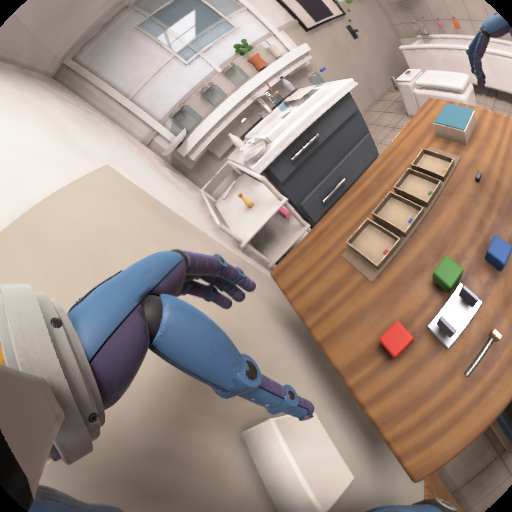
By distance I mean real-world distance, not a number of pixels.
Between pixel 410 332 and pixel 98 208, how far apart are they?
606mm

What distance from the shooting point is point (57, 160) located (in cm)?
28.6

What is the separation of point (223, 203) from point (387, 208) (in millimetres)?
1143

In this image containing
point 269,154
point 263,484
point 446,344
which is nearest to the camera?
point 263,484

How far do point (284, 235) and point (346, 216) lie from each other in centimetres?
68.2

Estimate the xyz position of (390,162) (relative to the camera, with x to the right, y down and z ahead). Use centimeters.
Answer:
(36.5, -25.4, 43.9)

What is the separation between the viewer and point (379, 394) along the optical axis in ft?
0.79

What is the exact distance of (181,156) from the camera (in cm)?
155.3

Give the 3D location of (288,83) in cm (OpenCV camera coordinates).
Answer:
(27.0, -143.3, 128.6)

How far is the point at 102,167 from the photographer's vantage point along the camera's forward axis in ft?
1.47

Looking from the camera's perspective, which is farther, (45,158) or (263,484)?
(45,158)

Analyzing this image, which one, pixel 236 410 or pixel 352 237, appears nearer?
pixel 236 410

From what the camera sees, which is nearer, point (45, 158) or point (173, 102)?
point (45, 158)

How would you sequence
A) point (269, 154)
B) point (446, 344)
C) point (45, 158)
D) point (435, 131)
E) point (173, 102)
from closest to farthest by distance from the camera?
point (446, 344) → point (45, 158) → point (435, 131) → point (269, 154) → point (173, 102)

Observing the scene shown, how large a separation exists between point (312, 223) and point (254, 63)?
1482mm

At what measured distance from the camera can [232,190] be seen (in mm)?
1390

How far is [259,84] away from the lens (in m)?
1.24

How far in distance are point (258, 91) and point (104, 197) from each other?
1572mm

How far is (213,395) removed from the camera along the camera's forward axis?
213 mm

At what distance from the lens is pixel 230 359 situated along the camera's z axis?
0.288 feet

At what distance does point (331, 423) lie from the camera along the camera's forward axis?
0.31 metres

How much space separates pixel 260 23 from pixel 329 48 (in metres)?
0.80

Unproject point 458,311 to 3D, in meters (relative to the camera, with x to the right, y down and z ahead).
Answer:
(0.322, 0.088, 0.208)
